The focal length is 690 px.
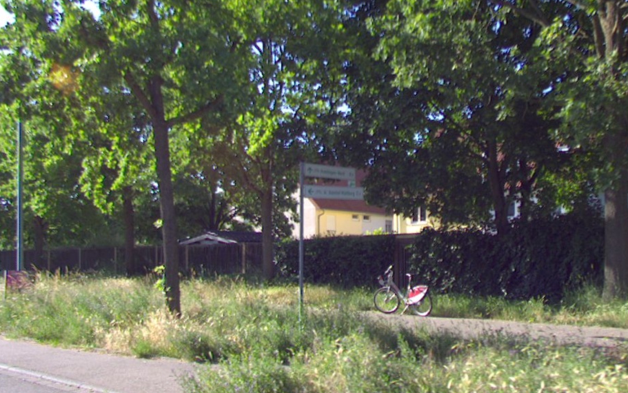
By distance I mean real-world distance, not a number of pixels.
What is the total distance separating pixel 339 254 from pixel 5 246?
1155 inches

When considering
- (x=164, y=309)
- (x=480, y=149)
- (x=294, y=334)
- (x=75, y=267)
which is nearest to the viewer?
(x=294, y=334)

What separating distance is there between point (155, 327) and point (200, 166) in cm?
939

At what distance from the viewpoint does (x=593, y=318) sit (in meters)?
13.9

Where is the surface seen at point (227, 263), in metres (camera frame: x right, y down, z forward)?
(-3.71, 2.84, 29.57)

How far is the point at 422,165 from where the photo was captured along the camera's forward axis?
1935 centimetres

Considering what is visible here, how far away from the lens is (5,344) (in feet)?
43.8

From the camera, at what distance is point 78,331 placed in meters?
12.1

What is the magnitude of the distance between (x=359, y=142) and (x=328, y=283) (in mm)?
7571

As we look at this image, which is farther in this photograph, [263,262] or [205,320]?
[263,262]

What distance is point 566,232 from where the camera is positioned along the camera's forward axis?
19.2 meters

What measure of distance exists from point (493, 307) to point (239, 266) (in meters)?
13.8

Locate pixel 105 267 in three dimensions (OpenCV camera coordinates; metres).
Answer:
(-11.54, 3.82, 38.25)

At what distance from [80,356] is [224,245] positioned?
63.0ft

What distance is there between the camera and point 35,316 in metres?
13.1

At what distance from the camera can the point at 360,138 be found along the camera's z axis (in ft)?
62.9

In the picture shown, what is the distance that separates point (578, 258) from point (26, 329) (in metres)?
13.6

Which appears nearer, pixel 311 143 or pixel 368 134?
pixel 368 134

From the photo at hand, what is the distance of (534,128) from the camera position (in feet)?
59.8

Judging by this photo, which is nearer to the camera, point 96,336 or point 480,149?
point 96,336

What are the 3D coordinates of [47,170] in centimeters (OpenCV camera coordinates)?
(-1065, -98, 2793)

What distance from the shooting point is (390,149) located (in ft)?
65.1

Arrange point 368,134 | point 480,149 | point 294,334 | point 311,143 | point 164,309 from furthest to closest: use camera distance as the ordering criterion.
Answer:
1. point 311,143
2. point 480,149
3. point 368,134
4. point 164,309
5. point 294,334
